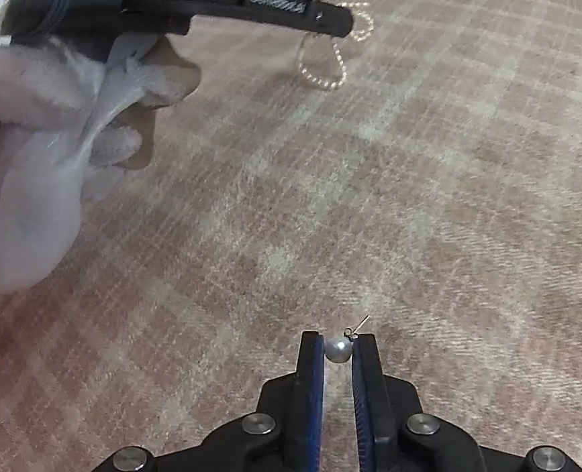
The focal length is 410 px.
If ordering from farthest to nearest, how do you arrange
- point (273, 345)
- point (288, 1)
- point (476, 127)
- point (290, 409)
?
point (476, 127) → point (273, 345) → point (288, 1) → point (290, 409)

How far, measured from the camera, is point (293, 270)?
17.0 cm

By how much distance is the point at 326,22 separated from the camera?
0.459 feet

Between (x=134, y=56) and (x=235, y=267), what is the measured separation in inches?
3.93

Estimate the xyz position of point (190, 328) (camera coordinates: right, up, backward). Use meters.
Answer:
(-0.043, -0.039, -0.170)

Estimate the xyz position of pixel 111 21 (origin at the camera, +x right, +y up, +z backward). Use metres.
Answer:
(-0.062, 0.071, -0.115)

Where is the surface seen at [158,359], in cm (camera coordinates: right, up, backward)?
(-5.8, -5.2, -16.6)

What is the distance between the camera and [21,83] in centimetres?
11.4

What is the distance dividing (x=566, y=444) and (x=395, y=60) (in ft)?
0.73

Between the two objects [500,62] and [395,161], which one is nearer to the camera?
[395,161]

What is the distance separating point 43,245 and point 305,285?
11.3 cm

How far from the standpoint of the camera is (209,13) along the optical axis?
0.12 meters

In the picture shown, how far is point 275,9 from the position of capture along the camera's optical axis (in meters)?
0.13

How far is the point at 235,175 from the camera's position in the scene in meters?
0.21

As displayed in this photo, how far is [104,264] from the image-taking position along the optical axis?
0.21m

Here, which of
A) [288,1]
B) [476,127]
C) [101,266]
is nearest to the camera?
[288,1]

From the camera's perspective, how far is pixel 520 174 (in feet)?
0.53

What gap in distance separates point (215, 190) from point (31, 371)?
0.470 feet

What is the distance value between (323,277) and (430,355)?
0.05 metres

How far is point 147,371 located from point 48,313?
0.276ft

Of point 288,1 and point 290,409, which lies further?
point 288,1

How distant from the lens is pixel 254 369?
0.496 ft
